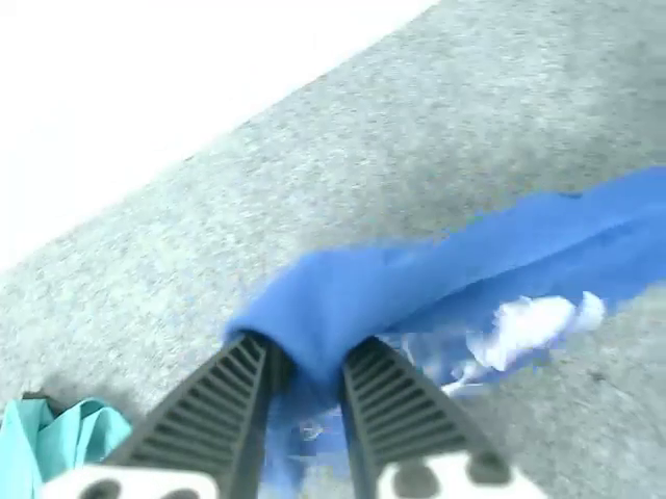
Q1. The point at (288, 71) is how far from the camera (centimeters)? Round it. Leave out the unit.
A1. 42

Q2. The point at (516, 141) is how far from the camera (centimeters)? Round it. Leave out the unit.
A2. 37

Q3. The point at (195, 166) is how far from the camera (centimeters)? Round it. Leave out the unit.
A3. 43

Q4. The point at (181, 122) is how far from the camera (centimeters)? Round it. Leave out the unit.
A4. 40

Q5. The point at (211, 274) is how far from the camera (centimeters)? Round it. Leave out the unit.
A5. 39

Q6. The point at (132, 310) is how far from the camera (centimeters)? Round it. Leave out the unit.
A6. 39

